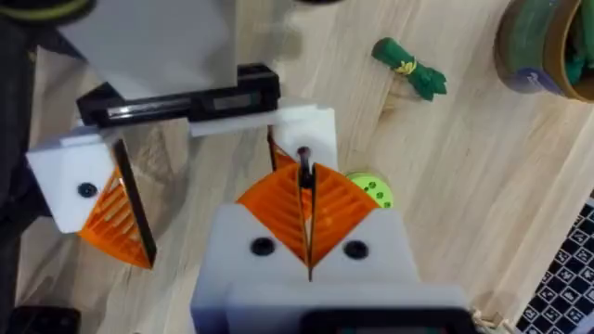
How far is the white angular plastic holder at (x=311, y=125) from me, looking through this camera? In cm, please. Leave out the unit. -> 21.1
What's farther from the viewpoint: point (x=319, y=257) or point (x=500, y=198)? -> point (x=500, y=198)
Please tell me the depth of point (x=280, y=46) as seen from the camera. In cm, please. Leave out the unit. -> 36.4
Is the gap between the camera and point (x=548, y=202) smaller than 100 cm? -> yes
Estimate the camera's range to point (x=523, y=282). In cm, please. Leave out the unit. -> 58.4
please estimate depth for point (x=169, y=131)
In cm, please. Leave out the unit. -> 36.7
